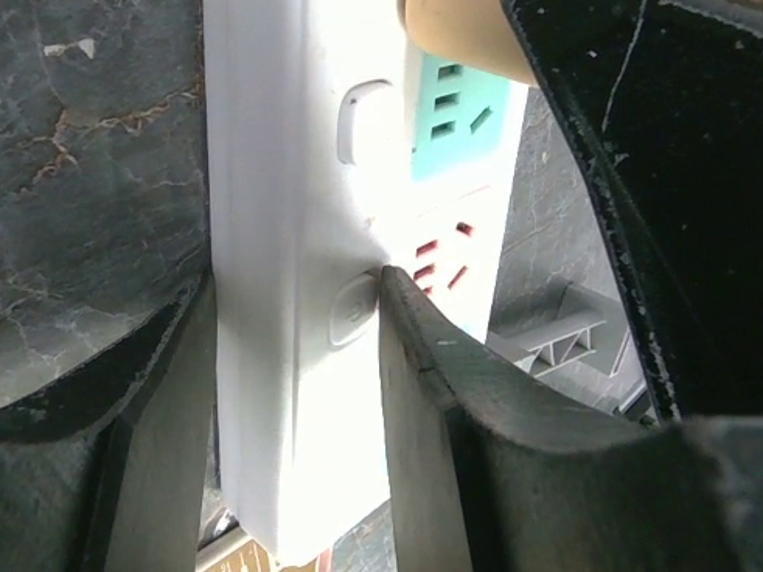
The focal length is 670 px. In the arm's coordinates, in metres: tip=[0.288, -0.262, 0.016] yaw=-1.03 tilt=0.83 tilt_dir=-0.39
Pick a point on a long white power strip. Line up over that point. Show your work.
Long white power strip: at (322, 210)
Spot straight below the gripper: (294, 284)
Offset right in the picture ≈ -0.007 m (measured parallel to the ground, though from here the point appears right of the landing spot)
Offset up in the picture ≈ 0.025 m
Picture right, in the arm's axes = (cos(yaw), sin(yaw)) = (cos(-1.03), sin(-1.03)) = (0.515, -0.857)
Picture up, in the arm's axes = (-sin(yaw), cos(yaw)) = (0.857, 0.515)
Move = offset right × picture right + offset up × picture up = -0.007 × (0.515, -0.857) + 0.025 × (0.857, 0.515) = (0.018, 0.019) m
Goal = tip + move = (0.288, -0.262) + (0.018, 0.019) = (0.306, -0.243) m
Length of the move = √(0.018² + 0.019²) = 0.026 m
Lined up before the move (within 0.02 m)? 0.026 ≥ 0.02, so no
